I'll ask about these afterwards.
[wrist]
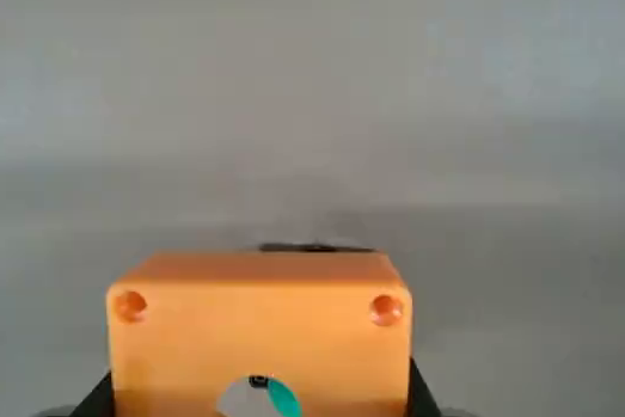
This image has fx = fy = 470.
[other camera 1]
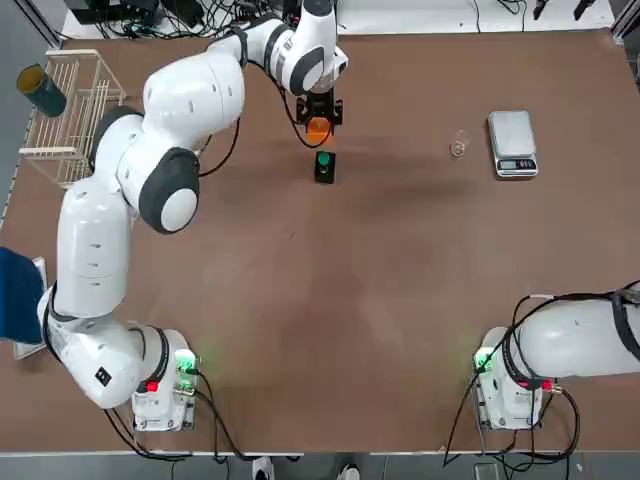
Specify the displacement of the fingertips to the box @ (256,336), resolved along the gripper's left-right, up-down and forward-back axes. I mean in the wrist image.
0.001 m left, 0.026 m up, 0.038 m back

